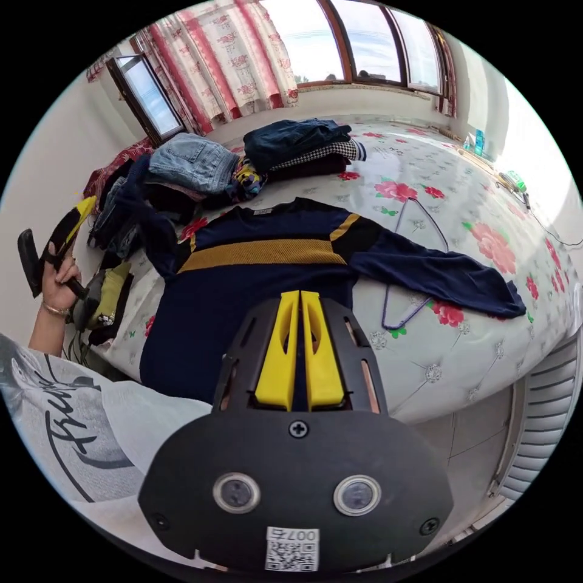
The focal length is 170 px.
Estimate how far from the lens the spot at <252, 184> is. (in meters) About 0.558 m
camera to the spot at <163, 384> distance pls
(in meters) About 0.352 m
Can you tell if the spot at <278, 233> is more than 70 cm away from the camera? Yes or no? No
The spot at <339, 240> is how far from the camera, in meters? About 0.414 m
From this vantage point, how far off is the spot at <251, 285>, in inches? About 15.7 in
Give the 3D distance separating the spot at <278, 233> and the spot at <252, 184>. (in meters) About 0.276 m
